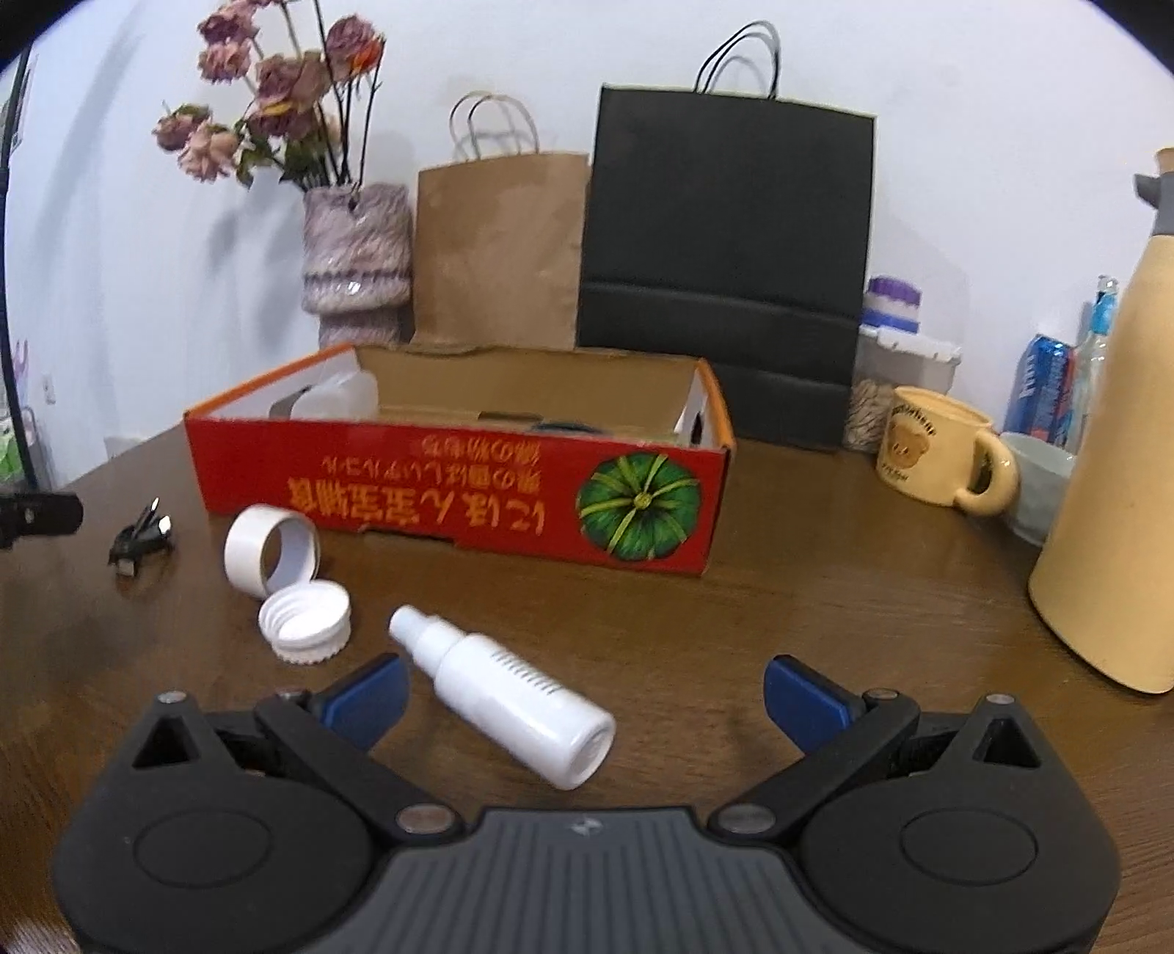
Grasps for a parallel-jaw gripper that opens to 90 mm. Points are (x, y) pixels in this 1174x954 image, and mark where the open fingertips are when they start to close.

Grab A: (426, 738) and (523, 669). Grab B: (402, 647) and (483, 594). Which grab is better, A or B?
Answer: A

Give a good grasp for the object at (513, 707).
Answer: [[443, 779], [561, 674]]

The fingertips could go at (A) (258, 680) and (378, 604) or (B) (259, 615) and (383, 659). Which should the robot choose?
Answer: A

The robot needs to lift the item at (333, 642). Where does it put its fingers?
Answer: [[244, 650], [375, 612]]

